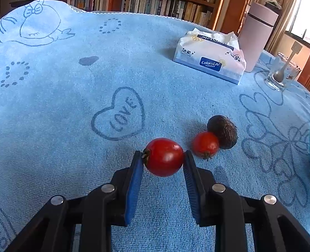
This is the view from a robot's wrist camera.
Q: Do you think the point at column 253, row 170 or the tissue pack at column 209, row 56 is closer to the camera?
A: the point at column 253, row 170
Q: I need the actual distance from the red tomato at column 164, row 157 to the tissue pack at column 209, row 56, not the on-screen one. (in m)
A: 0.217 meters
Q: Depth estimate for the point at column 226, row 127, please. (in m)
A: 0.158 meters
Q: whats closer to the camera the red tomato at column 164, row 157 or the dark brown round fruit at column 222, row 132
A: the red tomato
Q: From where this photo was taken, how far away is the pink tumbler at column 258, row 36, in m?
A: 0.274 meters
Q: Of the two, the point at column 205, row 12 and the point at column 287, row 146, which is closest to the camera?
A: the point at column 287, row 146
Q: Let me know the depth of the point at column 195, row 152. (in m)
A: 0.166 meters
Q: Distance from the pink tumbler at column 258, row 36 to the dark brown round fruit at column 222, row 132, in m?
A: 0.265 meters
